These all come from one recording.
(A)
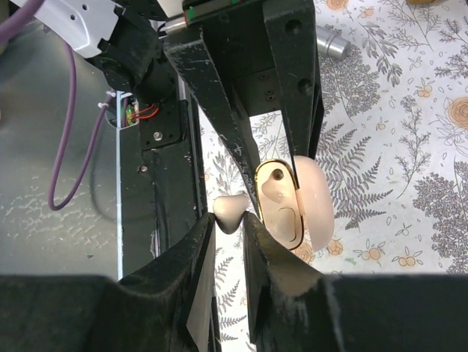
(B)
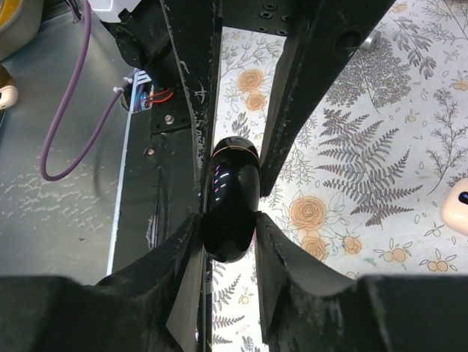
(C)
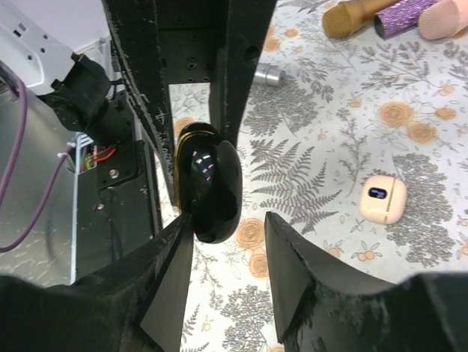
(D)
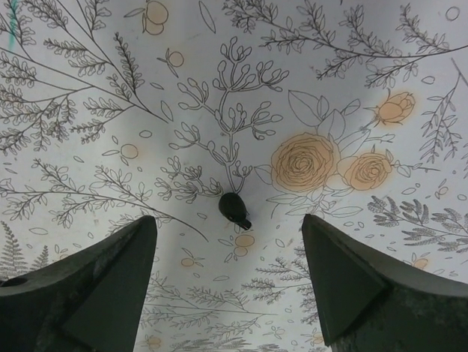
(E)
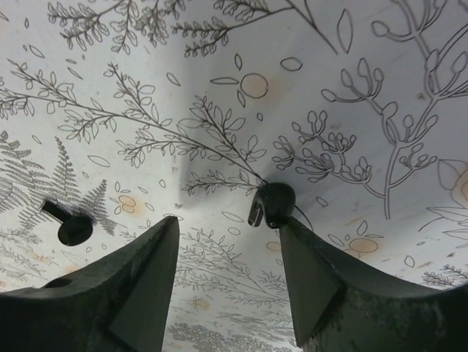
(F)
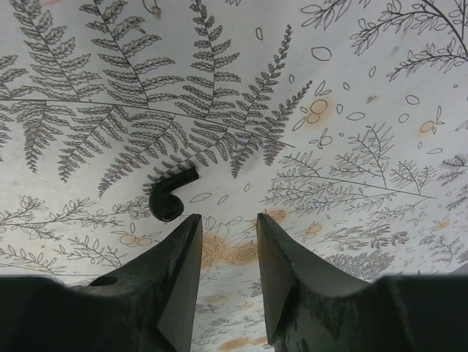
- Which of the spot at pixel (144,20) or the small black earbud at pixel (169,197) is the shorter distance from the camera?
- The spot at pixel (144,20)
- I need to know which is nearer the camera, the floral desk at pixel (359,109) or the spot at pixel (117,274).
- The spot at pixel (117,274)
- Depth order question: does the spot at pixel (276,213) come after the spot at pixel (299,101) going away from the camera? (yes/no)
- Yes
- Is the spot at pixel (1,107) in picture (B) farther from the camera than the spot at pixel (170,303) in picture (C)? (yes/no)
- Yes
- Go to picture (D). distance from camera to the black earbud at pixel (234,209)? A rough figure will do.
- 0.19 metres
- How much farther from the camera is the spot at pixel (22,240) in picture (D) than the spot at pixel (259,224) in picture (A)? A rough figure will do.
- 0.07 metres
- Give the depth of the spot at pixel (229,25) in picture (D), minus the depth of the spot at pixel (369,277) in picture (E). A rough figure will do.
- 0.07 metres
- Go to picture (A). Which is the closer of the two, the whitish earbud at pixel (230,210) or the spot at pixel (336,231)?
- The whitish earbud at pixel (230,210)
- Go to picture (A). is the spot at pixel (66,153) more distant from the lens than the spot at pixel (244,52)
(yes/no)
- Yes
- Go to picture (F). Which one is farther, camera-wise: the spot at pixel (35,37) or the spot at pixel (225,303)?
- The spot at pixel (225,303)
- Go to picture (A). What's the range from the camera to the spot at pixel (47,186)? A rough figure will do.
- 0.55 metres
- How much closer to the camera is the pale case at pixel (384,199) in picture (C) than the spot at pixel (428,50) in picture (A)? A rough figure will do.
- 0.07 metres
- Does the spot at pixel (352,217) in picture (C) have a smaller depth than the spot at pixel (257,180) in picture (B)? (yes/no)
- No
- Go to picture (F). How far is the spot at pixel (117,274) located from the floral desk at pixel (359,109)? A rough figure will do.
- 0.14 metres
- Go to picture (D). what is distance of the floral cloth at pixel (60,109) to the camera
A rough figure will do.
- 0.16 metres
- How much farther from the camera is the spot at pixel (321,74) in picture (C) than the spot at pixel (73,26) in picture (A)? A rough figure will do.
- 0.12 metres
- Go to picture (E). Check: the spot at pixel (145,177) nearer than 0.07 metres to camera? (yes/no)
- No
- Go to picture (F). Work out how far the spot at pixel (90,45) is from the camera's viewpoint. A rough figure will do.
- 0.11 metres
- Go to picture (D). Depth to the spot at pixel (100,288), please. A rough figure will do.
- 0.08 metres
